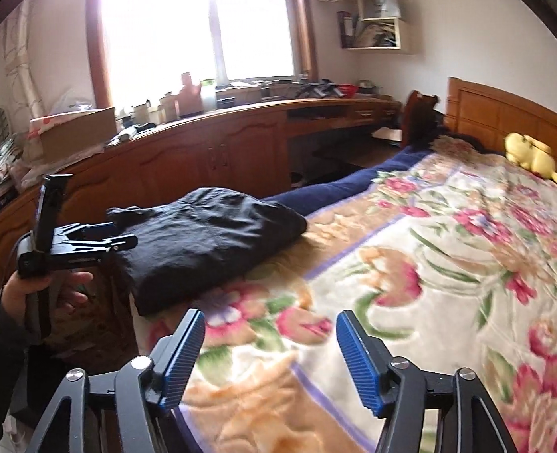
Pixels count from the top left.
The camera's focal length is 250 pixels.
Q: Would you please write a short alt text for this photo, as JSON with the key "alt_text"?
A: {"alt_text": "A bedroom seen from above a gripper's two black jaws, with a floral-covered bed, a dark piece of clothing and a wooden cabinet by a window."}
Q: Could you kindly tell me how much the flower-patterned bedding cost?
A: I'm afraid the photo can't show what the bedding cost.
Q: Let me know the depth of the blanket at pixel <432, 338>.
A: It's about 261 millimeters away.
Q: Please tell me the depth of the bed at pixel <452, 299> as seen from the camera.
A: Its depth is about 310 millimeters.
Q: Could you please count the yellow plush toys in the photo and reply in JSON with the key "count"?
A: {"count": 1}
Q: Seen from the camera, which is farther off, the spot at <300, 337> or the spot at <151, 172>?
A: That's the spot at <151, 172>.
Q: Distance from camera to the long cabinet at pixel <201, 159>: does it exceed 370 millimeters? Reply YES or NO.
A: YES
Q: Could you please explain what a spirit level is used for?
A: A spirit level is used to check whether a surface is perfectly horizontal or vertical.
